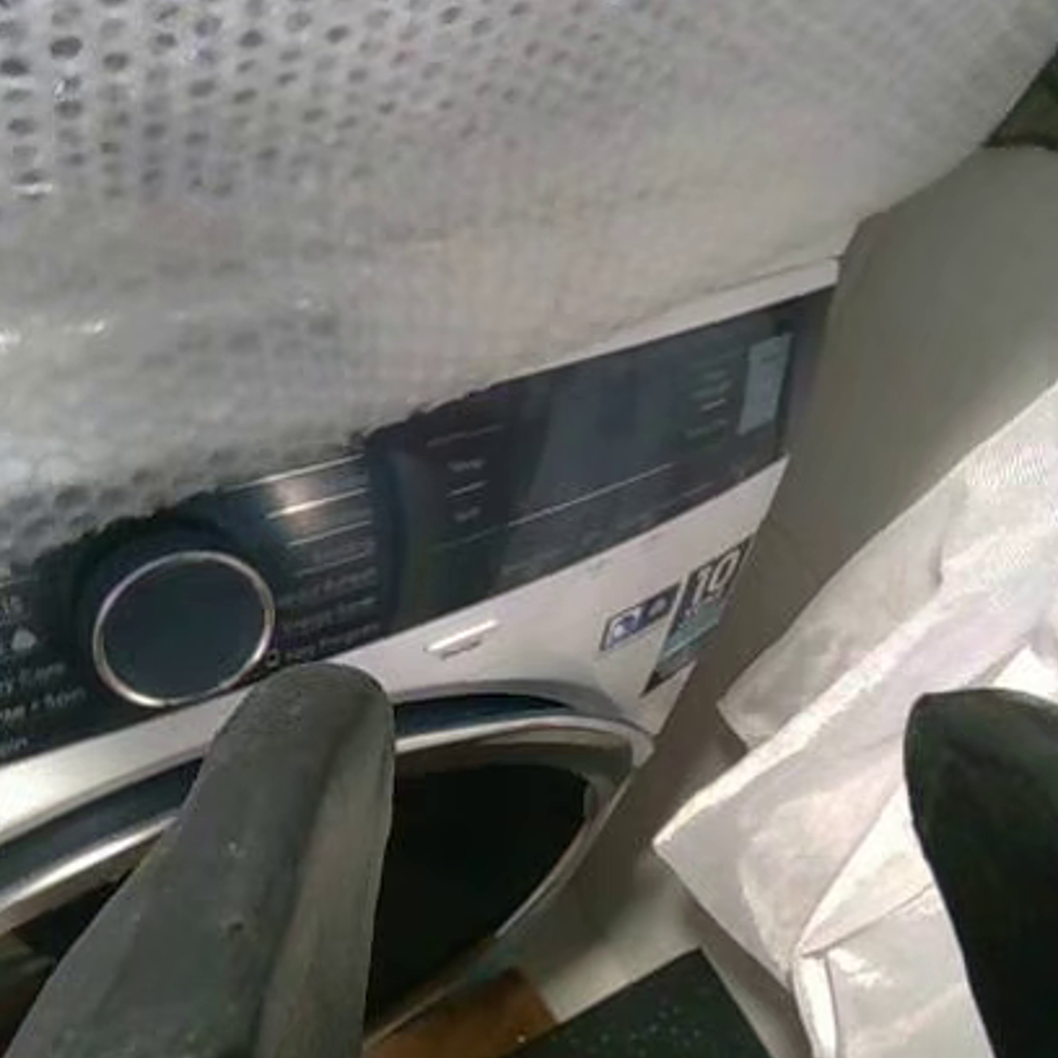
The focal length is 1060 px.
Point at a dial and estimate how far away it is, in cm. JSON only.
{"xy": [175, 626], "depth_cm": 28.1}
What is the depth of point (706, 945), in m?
0.823
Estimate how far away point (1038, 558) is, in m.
0.396
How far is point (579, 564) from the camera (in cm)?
40.2
